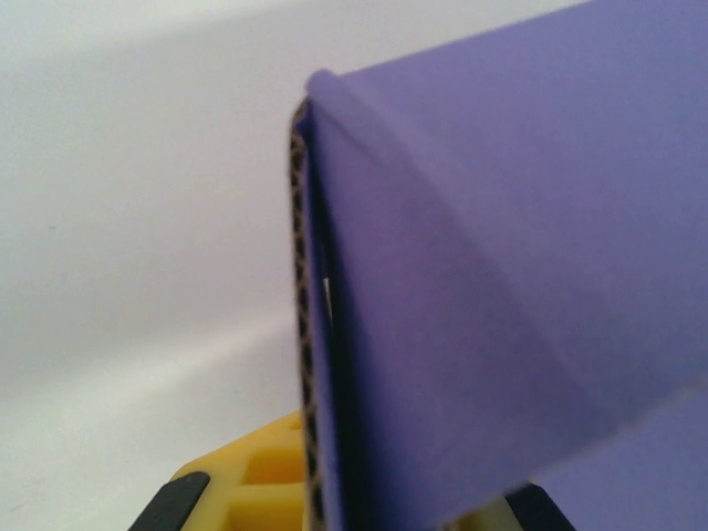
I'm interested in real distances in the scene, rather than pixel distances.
distance the spot at (288, 106) and the spot at (274, 274)
Tell me briefly.
Somewhere around 9.2 centimeters.

distance the spot at (422, 20) and the spot at (136, 152)
Tell me briefly.
Somewhere around 18.3 centimeters.

distance the spot at (133, 257) and the spot at (188, 105)
Tell me briefly.
Somewhere around 8.3 centimeters.

Work out how far the spot at (188, 105) is from the camera's viewpoint. Answer in a sentence.
The camera is 22.1 centimeters from the spot at (188, 105).

The spot at (260, 231) is how far from the camera? Tell me briefly.
21.4 centimeters.

What's the depth to the spot at (133, 257)? Answer in a sentence.
It's 19.9 centimeters away.

